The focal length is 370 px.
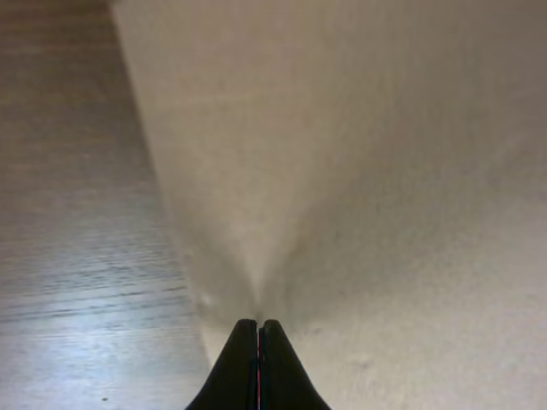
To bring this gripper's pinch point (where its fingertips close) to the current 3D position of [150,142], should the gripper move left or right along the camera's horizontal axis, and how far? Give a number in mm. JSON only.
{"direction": "left", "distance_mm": 64}

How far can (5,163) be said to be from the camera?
0.21 m

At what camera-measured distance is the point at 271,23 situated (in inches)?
6.99

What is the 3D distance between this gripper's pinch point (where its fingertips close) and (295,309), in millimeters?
145

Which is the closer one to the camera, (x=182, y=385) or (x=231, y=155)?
(x=231, y=155)

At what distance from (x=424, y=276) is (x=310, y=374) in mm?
102

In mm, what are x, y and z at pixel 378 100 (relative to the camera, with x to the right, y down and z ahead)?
(54, -54, 192)

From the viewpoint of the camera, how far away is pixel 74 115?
197mm

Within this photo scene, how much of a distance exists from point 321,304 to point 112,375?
16.3cm

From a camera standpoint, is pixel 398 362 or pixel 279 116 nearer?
pixel 279 116

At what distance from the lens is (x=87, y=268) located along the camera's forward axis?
0.760ft

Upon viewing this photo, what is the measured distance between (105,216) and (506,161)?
230 millimetres

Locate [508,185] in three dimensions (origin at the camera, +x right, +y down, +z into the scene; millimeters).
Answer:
(130, -11, 207)

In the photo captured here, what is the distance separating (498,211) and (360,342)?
0.12 metres

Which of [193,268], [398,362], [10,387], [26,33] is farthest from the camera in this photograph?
[10,387]

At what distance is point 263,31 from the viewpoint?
17.9cm

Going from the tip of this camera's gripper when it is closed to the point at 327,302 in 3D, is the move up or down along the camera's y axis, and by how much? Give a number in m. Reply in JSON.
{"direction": "down", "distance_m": 0.027}

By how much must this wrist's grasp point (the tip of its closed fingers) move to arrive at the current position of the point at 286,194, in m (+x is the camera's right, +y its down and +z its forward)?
(0.010, -0.040, 0.114)

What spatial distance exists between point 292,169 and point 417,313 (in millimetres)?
124

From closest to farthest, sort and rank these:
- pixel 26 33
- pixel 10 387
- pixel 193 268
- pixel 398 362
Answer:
pixel 26 33 < pixel 193 268 < pixel 398 362 < pixel 10 387

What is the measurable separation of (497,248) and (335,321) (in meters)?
0.11

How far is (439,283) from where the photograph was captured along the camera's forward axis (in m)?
0.23

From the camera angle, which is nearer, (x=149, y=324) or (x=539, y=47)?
(x=539, y=47)

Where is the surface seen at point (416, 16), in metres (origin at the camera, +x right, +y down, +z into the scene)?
(0.069, -0.091, 0.178)

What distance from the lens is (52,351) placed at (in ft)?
0.85

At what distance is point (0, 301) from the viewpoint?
242mm

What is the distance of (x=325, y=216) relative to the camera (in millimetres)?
214
